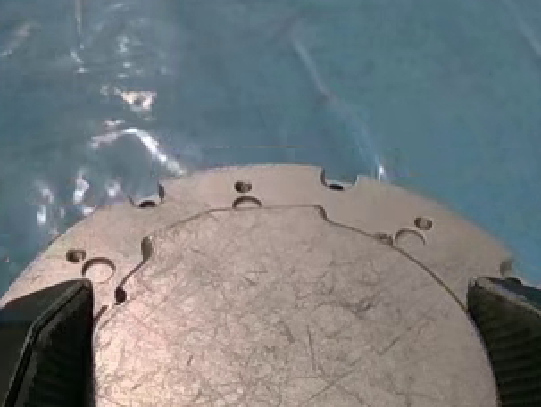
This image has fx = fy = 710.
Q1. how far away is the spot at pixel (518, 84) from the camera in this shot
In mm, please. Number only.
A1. 218

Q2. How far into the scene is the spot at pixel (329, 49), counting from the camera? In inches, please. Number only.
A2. 9.1

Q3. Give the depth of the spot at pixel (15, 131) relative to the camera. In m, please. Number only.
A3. 0.207

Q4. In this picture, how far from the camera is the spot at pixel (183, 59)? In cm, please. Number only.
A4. 22.9

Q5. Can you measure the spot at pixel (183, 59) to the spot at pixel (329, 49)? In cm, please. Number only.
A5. 4.7

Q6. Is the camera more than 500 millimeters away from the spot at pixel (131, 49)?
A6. No

